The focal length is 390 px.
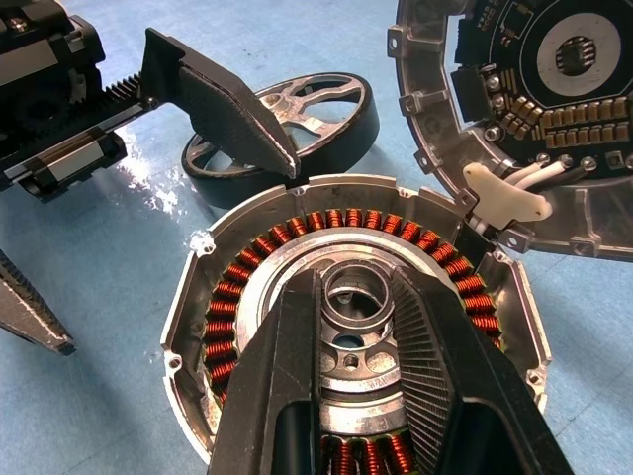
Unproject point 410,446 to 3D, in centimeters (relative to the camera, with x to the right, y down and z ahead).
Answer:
(2.0, 4.3, 7.9)

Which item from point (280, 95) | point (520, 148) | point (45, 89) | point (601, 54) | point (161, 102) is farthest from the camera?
point (280, 95)

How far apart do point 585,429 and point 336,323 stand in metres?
0.080

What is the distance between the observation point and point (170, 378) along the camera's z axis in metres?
0.089

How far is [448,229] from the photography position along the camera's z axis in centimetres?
12.2

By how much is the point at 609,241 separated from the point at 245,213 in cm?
9.5

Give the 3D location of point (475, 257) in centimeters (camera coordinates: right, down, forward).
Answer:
(4.9, 0.6, 11.7)

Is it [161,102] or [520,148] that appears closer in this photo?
[520,148]

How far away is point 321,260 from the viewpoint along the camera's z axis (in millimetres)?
112

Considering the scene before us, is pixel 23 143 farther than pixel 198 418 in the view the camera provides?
Yes

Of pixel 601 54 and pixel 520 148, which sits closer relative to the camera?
pixel 601 54

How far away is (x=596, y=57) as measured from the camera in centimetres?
7.9

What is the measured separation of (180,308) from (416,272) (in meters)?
0.061

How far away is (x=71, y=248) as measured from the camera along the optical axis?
163 millimetres

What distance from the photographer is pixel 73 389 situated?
0.418 ft

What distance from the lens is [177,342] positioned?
98mm

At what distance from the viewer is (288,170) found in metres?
0.120

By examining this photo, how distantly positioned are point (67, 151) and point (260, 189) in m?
0.068

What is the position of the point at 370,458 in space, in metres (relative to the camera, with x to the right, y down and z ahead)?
(0.012, 0.046, 0.081)

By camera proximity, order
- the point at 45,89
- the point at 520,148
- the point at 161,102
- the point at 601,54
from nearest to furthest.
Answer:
the point at 601,54 → the point at 520,148 → the point at 45,89 → the point at 161,102

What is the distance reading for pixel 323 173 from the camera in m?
0.140

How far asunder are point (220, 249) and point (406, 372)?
2.52 inches

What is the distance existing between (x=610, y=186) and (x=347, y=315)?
68mm
